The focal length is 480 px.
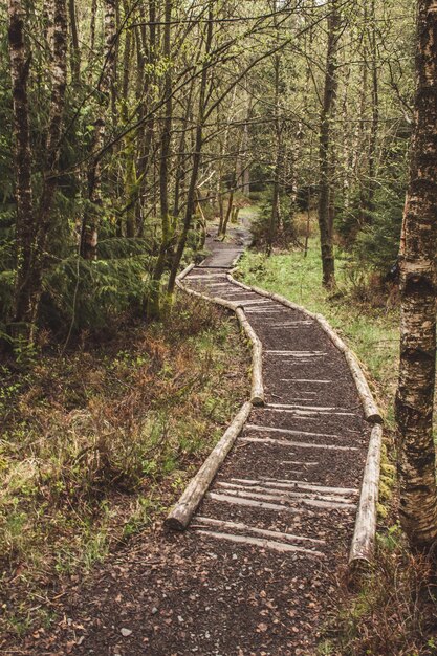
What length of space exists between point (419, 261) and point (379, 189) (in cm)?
1401

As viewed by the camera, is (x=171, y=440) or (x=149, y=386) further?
(x=149, y=386)

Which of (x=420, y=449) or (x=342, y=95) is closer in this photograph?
(x=420, y=449)

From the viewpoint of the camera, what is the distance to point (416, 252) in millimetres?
3301

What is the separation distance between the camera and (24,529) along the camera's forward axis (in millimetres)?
4547

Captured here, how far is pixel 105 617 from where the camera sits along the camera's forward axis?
380 cm

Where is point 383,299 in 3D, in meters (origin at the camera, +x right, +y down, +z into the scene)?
(4.69, -0.82, 13.71)

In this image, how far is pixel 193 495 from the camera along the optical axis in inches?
207

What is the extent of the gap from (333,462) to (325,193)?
10777 millimetres

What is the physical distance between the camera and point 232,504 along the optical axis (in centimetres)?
534

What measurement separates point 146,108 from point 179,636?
11138 mm

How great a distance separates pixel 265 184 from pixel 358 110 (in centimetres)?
742

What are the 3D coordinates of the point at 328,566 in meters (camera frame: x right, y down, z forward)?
(1.00, 2.17, 4.38)

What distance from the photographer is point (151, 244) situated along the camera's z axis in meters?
12.8

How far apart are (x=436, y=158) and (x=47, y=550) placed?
179 inches

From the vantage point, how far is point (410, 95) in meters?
15.6

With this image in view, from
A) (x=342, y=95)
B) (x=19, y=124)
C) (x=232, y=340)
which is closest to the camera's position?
(x=19, y=124)

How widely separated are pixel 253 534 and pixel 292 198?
24512mm

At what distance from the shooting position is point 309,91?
25.5m

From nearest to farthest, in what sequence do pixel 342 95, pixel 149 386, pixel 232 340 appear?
pixel 149 386, pixel 232 340, pixel 342 95

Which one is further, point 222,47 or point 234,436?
point 222,47

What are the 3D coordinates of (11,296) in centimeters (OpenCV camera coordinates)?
(-330, -51, 764)

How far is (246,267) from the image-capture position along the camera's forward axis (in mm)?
20547
